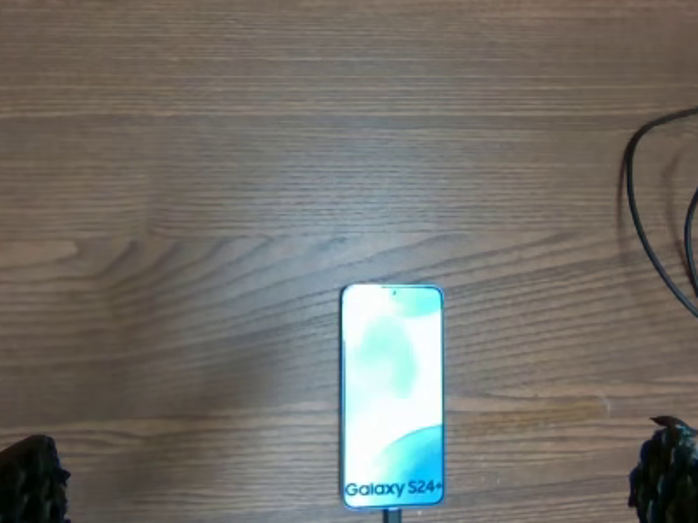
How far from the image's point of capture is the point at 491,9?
0.456 metres

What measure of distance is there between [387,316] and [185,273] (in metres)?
0.147

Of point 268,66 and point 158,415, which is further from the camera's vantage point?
point 268,66

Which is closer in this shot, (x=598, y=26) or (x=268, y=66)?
(x=268, y=66)

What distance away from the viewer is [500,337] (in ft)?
1.415

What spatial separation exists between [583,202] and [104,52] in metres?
0.381

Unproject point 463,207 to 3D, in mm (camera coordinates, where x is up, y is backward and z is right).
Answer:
(41, -435, 88)

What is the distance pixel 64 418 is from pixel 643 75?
52.2 cm

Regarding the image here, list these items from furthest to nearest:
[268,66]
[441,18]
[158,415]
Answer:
[441,18] → [268,66] → [158,415]

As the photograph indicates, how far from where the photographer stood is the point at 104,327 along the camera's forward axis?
0.378 m

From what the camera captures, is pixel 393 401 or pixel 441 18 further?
pixel 441 18

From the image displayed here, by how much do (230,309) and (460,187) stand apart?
0.197m

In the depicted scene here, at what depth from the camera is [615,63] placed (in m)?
0.473

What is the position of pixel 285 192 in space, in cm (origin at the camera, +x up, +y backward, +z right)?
(5.0, -41.0, -4.6)

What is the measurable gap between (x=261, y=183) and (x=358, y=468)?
0.215 meters

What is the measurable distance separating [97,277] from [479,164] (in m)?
0.294

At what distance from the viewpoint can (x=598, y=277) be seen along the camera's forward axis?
1.482 ft

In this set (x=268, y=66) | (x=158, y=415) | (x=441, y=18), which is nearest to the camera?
(x=158, y=415)

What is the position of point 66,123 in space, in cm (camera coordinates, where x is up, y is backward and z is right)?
(9.6, -38.6, -19.7)

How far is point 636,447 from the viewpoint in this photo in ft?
1.461

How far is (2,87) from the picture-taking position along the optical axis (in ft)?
1.248

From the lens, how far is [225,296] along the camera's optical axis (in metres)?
0.395

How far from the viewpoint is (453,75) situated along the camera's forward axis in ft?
1.457
